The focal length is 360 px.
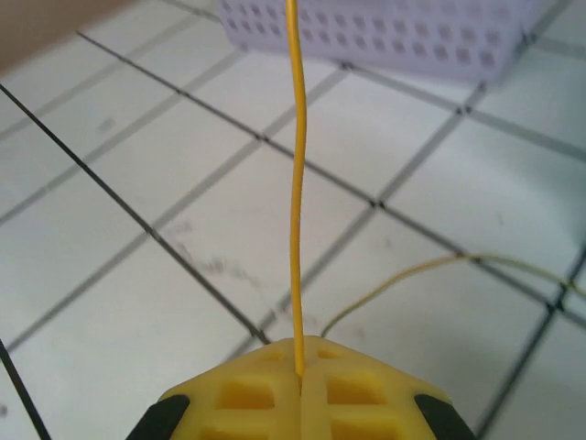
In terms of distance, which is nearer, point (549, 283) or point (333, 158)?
point (549, 283)

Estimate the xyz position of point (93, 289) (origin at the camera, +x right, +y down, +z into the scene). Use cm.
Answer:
(-11.6, 3.8, 20.9)

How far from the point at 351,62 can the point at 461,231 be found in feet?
0.559

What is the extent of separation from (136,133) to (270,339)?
7.95 inches

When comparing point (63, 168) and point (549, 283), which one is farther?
point (63, 168)

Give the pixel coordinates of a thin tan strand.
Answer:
(430,266)

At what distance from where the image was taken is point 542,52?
267 mm

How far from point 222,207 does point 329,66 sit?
6.12 inches

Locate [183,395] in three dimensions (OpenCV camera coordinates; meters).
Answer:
(-0.020, 0.031, 0.064)

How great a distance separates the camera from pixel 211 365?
0.573 feet

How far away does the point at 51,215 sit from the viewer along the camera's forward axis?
0.248 meters

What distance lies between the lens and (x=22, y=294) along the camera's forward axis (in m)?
0.215

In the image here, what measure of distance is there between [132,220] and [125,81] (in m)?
0.169

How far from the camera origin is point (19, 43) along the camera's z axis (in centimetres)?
41.1

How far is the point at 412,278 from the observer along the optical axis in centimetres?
18.4

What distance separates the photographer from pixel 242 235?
215 mm

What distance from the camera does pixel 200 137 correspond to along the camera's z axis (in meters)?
0.271

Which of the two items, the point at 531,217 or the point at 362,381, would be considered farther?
the point at 531,217
